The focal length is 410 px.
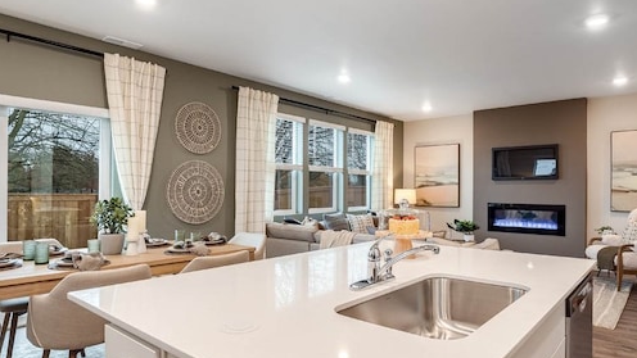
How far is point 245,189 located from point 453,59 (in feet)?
9.41

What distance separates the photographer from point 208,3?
3.27 metres

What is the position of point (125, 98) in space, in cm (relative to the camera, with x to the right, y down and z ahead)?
(-190, -79, 415)

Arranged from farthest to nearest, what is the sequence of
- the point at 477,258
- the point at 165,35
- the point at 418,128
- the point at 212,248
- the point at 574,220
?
1. the point at 418,128
2. the point at 574,220
3. the point at 165,35
4. the point at 212,248
5. the point at 477,258

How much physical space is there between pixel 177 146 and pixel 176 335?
12.9ft

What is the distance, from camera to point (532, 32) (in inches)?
149

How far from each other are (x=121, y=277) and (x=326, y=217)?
13.9ft

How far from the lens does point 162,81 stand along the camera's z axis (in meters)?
4.44

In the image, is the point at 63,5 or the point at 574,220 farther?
the point at 574,220

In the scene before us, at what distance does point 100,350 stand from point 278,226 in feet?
8.17

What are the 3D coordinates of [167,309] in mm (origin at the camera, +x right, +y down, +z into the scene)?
(-440, 384, 1206)

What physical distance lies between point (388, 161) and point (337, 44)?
13.4 feet

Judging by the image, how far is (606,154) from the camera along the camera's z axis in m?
6.34

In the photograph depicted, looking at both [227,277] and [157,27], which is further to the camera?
[157,27]

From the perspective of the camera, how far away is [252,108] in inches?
211

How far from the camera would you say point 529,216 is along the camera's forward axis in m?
6.96

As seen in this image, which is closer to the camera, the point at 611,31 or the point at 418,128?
the point at 611,31

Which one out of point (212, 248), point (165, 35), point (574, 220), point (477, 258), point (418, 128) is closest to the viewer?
point (477, 258)

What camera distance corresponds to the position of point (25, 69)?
3633 mm

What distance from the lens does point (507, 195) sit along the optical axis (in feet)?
23.6

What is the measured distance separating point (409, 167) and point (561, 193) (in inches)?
112

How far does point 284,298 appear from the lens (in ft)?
4.28

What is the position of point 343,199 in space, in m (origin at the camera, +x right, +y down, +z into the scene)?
(0.43, 0.36, 7.06)
